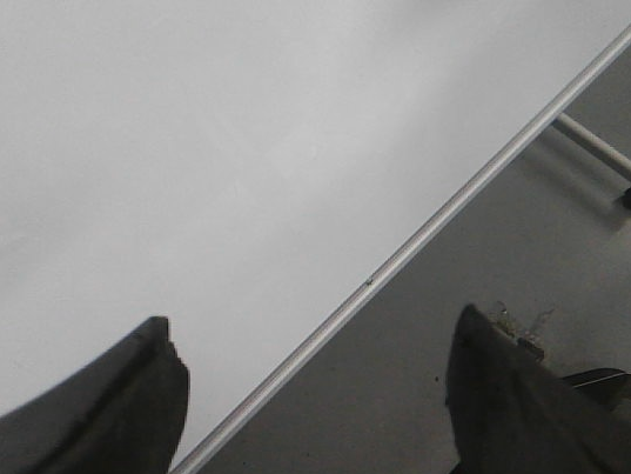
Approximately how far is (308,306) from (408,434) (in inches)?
28.65

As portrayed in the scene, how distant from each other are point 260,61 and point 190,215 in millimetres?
97

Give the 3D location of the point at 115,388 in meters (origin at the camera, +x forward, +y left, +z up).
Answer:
(0.090, 0.031, -0.023)

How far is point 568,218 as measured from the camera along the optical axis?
118.0 centimetres

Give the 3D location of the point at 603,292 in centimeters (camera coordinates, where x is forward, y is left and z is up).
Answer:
(112.1, -55.7, -10.7)

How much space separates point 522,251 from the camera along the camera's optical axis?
116.0 cm

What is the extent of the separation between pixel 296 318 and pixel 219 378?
67 mm

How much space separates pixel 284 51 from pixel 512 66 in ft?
0.663

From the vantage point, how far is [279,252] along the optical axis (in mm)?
383

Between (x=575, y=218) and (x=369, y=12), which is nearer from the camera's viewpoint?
(x=369, y=12)

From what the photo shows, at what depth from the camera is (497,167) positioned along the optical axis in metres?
0.469

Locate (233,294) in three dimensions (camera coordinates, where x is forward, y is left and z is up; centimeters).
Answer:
(37.5, 5.3, -3.7)

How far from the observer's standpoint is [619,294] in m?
1.117

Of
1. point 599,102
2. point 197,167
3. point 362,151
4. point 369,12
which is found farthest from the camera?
point 599,102

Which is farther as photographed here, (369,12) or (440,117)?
(440,117)

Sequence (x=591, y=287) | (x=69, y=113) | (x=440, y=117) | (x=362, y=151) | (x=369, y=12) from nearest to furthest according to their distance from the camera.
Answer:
1. (x=69, y=113)
2. (x=369, y=12)
3. (x=362, y=151)
4. (x=440, y=117)
5. (x=591, y=287)

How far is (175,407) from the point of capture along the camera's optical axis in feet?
0.366

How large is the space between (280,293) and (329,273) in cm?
4.1

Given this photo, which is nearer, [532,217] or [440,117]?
[440,117]

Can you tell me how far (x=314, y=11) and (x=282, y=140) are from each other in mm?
76

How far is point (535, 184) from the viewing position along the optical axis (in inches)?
47.64

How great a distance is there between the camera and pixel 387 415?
3.499ft

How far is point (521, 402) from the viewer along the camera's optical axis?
9.1 centimetres
